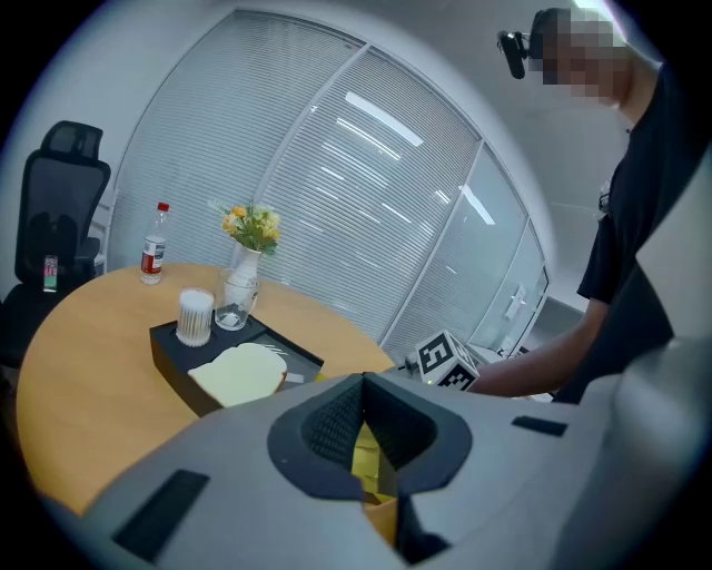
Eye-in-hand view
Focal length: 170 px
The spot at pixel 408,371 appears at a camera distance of 25.5 cm.
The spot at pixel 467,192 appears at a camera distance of 103.7 cm.
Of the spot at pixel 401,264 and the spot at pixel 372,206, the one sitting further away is the spot at pixel 401,264.
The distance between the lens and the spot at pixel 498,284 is 148.9 cm.
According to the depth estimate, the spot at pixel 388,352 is 130.0 cm from the camera.
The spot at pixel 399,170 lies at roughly 87.2 cm from the camera.
